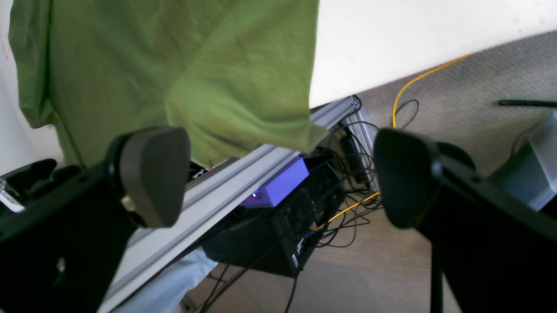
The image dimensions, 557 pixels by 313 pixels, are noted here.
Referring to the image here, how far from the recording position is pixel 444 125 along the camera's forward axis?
0.78 m

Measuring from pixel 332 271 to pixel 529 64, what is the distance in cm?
114.1

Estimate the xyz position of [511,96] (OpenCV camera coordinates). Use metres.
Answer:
(0.664, -0.172, 0.671)

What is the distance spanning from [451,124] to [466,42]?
0.79 meters

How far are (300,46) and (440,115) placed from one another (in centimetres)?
79.3

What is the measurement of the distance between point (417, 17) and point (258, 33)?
10.7 cm

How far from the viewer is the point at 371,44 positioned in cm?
15.0

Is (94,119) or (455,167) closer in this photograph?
(455,167)

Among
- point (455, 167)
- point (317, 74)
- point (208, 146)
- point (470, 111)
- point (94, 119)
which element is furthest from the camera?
point (470, 111)

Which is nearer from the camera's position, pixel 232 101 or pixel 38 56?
pixel 232 101

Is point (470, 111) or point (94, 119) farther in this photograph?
point (470, 111)

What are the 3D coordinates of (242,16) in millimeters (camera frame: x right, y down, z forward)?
(-28, -107, 181)

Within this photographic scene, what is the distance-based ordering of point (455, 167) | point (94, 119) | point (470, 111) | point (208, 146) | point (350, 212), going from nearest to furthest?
point (455, 167)
point (208, 146)
point (94, 119)
point (470, 111)
point (350, 212)

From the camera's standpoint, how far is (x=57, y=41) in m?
0.34

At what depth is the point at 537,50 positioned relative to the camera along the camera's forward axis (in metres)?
0.61

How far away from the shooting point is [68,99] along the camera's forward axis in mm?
403

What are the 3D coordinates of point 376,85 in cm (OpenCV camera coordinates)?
(6.5, -4.7, 15.9)

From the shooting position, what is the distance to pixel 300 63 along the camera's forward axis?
0.18 m

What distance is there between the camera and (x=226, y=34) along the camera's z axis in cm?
19.5

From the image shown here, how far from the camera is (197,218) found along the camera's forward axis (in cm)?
31.1

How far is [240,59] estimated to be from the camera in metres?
0.20

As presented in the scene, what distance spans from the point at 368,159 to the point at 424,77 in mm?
329

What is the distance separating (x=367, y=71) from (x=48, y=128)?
678 millimetres
